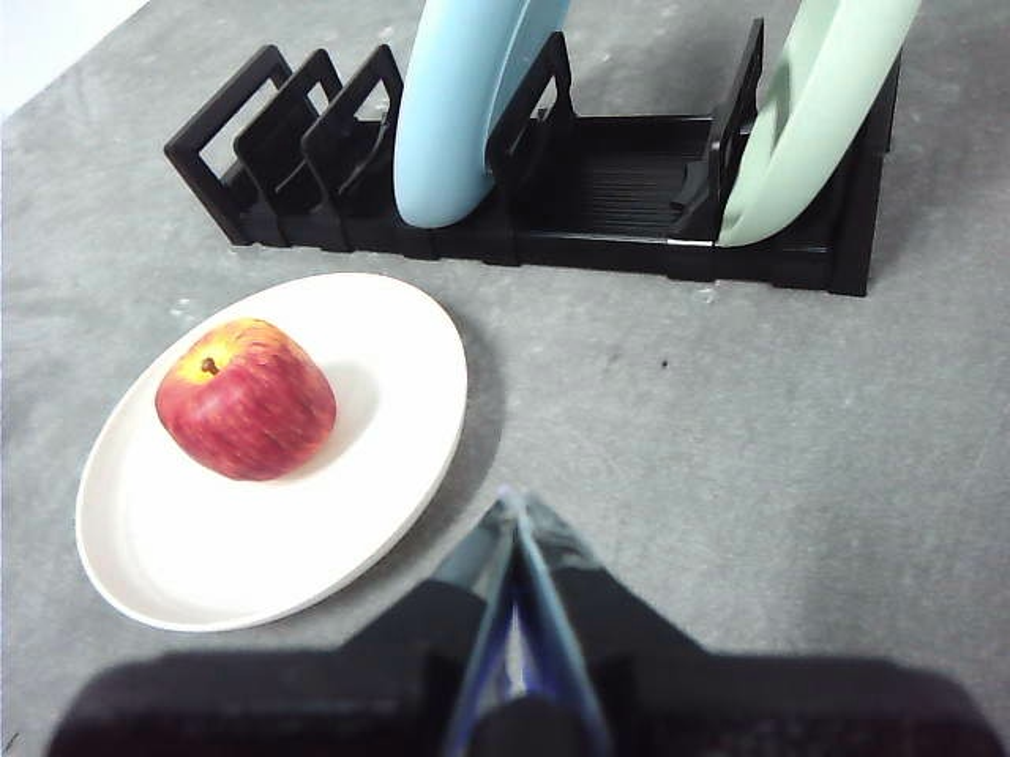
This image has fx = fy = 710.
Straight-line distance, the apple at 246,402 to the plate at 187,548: 8.5 cm.
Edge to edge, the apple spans 7.4 cm.
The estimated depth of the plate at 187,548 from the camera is 33.6 cm.
